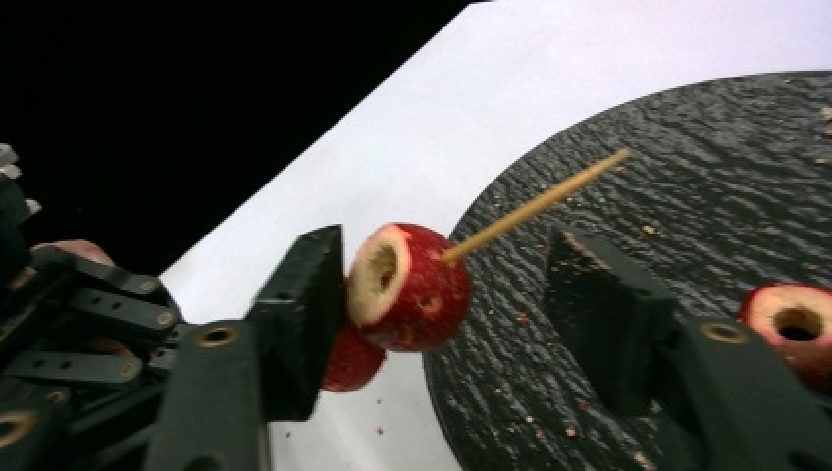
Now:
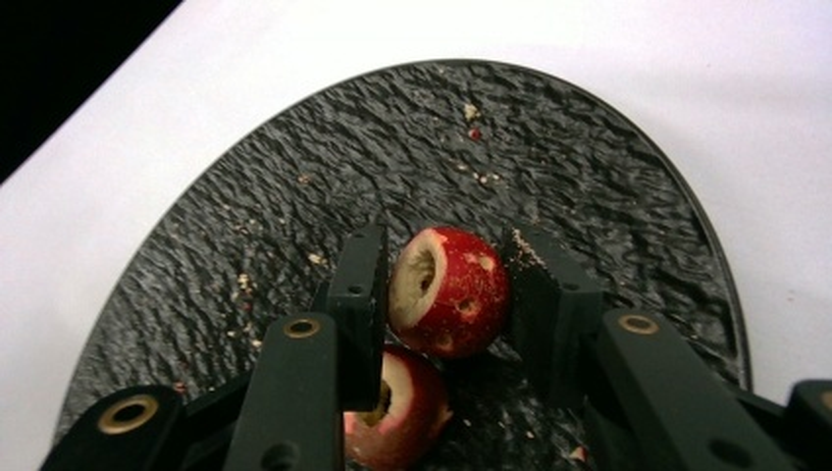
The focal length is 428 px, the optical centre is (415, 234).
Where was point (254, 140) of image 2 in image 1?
[567, 137]
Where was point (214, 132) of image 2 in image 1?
[487, 139]
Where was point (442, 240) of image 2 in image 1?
moved
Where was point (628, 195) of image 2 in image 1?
out of view
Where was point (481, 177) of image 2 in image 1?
out of view
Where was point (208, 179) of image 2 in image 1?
[524, 166]
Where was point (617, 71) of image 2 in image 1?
out of view
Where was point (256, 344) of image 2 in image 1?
hidden
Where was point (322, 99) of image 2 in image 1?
[640, 106]
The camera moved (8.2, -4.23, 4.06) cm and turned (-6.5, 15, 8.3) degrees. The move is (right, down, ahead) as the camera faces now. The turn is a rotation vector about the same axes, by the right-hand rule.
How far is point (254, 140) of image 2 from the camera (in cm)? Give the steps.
Match in image 1: (567, 137)
Lens distortion: small
Corrected for the turn = (567, 137) rotated by (6.5, -15, -8.3) degrees = (434, 78)
Shift in x = 434 - 254 = 180 px
Pixels from centre = 434 - 415 = 19 px
Depth = (focal length · move right - pixels from centre · move ahead) / shift = (428 · 8.2 - 19 · 4.06) / 180 = (3509.6 - 77.14) / 180 = 3432.46 / 180 = 19.1 cm
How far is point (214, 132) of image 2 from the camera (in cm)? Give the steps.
Match in image 1: (487, 139)
Lens distortion: small
Corrected for the turn = (487, 139) rotated by (6.5, -15, -8.3) degrees = (356, 86)
Shift in x = 356 - 214 = 142 px
Pixels from centre = 356 - 415 = -59 px
Depth = (focal length · move right - pixels from centre · move ahead) / shift = (428 · 8.2 - (-59) · 4.06) / 142 = (3509.6 - (-239.54)) / 142 = 3749.14 / 142 = 26.4 cm
